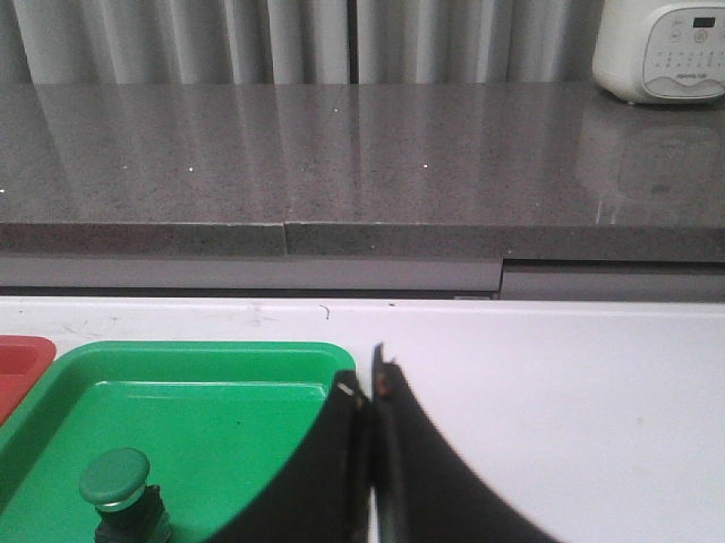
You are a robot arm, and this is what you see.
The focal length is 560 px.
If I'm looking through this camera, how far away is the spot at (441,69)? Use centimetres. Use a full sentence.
Seen from the camera, the spot at (441,69) lies at a depth of 105.4 cm.
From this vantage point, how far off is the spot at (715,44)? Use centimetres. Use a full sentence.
The distance from the camera to the spot at (715,44) is 79.9 cm.
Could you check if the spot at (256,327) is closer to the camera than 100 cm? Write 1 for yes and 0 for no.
1
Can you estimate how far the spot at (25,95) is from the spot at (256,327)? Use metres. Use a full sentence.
The estimated distance from the spot at (25,95) to the spot at (256,327) is 0.748 m.
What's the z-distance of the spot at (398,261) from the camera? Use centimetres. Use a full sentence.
Seen from the camera, the spot at (398,261) lies at a depth of 58.9 cm.
